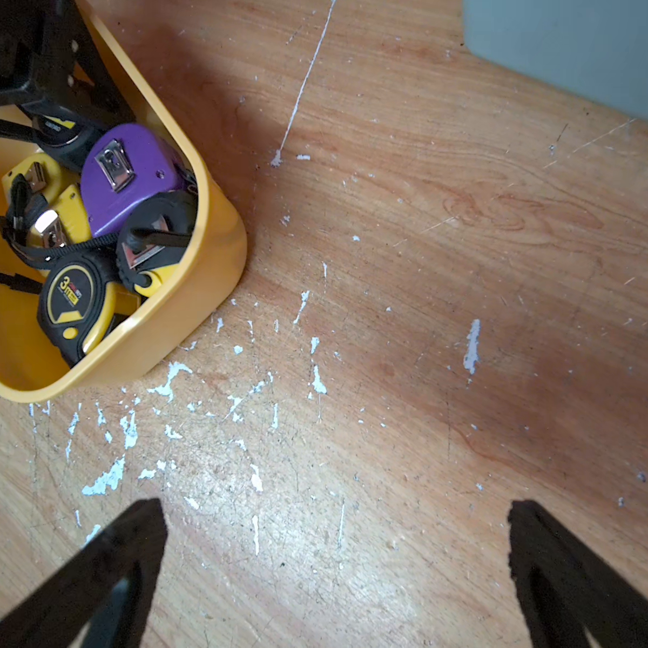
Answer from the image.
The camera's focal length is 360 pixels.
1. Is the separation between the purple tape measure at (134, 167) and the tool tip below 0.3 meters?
yes
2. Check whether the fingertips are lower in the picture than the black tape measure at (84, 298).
yes
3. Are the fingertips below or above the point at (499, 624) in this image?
above
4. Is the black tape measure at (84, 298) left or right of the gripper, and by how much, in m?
left: 0.156 meters
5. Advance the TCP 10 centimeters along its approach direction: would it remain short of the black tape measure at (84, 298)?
yes
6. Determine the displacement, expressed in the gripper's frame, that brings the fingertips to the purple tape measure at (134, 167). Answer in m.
left: 0.127 meters, up: 0.065 meters, forward: 0.169 meters
